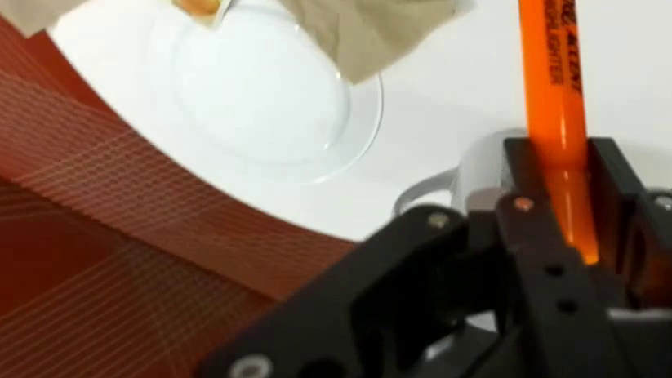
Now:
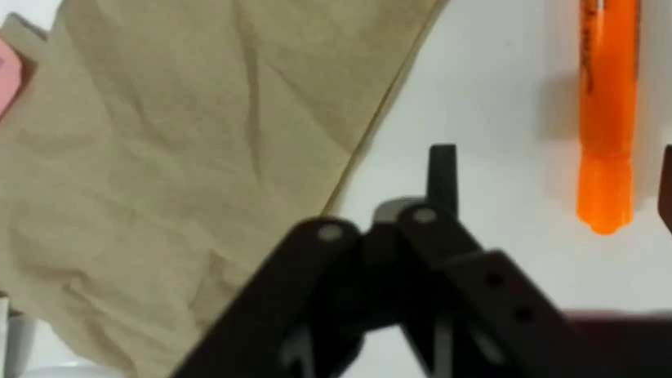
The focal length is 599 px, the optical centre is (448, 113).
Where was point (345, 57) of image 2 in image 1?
out of view
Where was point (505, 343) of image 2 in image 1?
on the gripper
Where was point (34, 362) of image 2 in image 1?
[245, 0]
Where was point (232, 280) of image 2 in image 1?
out of view
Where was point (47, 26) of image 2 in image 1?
out of view
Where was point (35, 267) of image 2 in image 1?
out of view
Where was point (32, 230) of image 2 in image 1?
out of view
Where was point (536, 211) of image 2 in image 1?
out of view
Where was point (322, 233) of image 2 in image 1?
on the gripper
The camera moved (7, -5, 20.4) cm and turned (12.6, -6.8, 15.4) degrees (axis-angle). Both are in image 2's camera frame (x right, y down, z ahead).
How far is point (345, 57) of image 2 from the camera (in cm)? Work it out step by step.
In image 1: out of view, so can't triangulate
Depth ~ 18.6 cm
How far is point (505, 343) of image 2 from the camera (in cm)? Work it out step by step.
In image 1: it moves with the camera, so can't triangulate
Depth ~ 8.1 cm
